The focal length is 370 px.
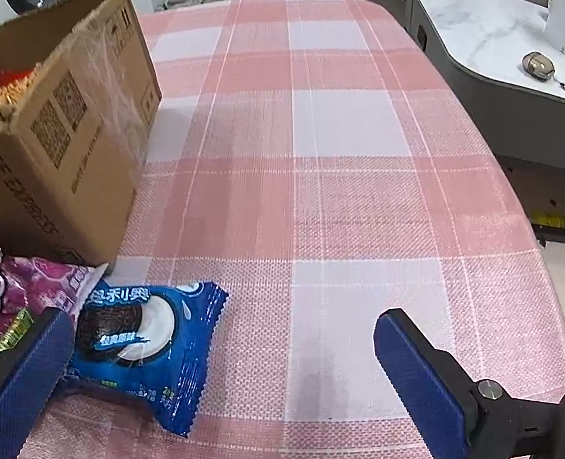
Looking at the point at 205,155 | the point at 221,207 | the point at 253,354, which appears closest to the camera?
the point at 253,354

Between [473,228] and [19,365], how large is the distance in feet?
0.79

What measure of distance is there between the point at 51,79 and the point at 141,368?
0.14 metres

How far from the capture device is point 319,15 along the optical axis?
1.402 feet

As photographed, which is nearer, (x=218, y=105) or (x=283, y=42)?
(x=218, y=105)

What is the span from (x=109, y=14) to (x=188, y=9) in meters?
0.35

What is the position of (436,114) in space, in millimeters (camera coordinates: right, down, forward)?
(135, -95, 285)

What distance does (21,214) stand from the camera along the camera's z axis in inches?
5.88

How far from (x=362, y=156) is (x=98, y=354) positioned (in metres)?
0.21

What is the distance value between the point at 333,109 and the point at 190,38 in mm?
234

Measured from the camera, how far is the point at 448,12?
72.0 centimetres

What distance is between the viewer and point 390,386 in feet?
0.53

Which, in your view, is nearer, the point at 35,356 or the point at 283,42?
the point at 35,356

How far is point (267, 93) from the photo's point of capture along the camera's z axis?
0.31 m

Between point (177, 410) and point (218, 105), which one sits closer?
point (177, 410)

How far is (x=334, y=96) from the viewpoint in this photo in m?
0.30

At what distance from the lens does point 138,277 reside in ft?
0.66

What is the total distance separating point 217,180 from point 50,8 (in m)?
0.20

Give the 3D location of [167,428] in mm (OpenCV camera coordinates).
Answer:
(-45, 85, 132)

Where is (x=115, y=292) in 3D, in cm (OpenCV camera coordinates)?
(-8.1, 3.2, 16.5)

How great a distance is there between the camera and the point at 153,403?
0.14 metres

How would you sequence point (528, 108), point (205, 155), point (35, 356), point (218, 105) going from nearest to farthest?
point (35, 356)
point (205, 155)
point (218, 105)
point (528, 108)

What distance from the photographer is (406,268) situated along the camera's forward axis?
20.1cm
